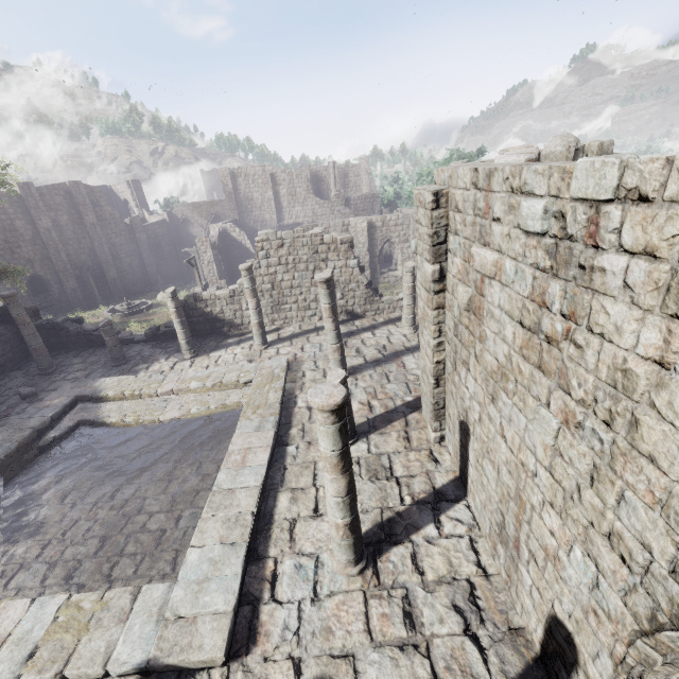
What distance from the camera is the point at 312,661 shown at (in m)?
5.40

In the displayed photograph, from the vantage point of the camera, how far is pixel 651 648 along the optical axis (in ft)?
10.0

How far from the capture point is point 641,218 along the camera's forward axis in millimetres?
2807

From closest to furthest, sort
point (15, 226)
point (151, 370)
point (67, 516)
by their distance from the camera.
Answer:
1. point (67, 516)
2. point (151, 370)
3. point (15, 226)

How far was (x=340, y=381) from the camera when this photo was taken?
8859mm

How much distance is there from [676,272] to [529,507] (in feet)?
12.8

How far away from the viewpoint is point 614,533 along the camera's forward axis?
11.2 feet

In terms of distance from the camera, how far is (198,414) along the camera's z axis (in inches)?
485

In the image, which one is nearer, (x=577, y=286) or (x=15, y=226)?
(x=577, y=286)

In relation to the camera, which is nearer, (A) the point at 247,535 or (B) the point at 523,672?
(B) the point at 523,672

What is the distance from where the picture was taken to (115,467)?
10.2 meters

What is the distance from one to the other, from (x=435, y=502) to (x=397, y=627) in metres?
2.68

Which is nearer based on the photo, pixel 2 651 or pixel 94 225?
pixel 2 651

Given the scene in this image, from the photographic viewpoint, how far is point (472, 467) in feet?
23.6

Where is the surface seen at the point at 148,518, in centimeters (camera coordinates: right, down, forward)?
(-476, 444, 844)

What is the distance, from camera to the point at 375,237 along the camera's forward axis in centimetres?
2856

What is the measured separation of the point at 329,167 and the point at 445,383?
170ft

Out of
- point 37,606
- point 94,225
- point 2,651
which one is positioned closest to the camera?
point 2,651

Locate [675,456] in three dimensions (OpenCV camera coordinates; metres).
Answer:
(2.67, 0.93, 2.70)

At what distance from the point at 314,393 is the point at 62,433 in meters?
11.9

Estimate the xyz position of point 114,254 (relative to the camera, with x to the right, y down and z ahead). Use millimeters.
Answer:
(-25691, -9732, 38688)

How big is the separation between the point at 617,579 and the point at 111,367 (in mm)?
18579

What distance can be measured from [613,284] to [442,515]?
6.23m
